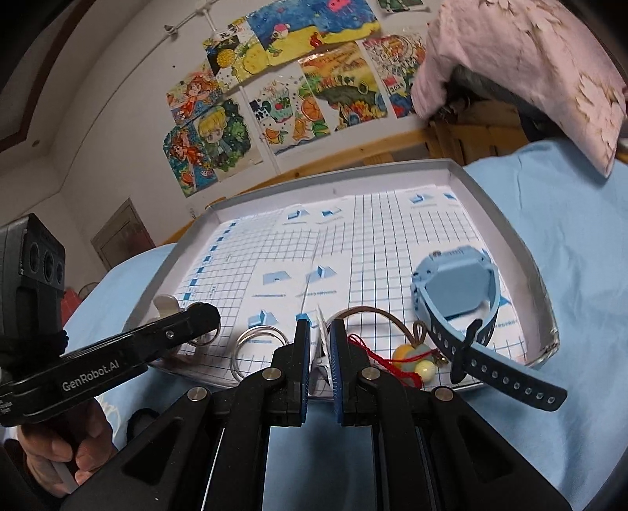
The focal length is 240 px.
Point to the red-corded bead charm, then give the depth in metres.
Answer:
[408,359], 0.111 metres

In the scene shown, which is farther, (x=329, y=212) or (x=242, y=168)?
(x=242, y=168)

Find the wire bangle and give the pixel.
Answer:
[258, 345]

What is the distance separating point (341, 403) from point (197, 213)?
4.395 feet

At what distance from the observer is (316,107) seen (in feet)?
2.75

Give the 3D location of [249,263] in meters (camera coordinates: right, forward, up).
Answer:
(-0.069, 0.247, 0.002)

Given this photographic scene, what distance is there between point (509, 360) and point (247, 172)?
1.15 meters

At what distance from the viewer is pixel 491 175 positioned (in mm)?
211

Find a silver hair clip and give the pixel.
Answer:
(323, 334)

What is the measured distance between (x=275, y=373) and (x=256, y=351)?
97 mm

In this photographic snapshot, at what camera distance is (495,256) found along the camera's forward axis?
155 mm

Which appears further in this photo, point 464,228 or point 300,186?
point 300,186

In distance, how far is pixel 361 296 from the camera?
0.575 feet

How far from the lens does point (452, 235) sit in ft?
0.62

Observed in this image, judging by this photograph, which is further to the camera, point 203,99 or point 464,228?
point 203,99

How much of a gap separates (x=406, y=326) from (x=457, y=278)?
0.04m

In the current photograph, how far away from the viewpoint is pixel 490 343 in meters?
0.11

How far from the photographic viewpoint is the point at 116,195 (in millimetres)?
1207

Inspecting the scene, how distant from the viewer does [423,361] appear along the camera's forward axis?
0.11 m

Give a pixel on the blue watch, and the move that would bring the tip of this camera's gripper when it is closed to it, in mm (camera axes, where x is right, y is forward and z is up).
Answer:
(456, 291), offset (80, -7, 22)

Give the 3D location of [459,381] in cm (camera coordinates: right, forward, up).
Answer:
(6.3, 8.3, -5.1)
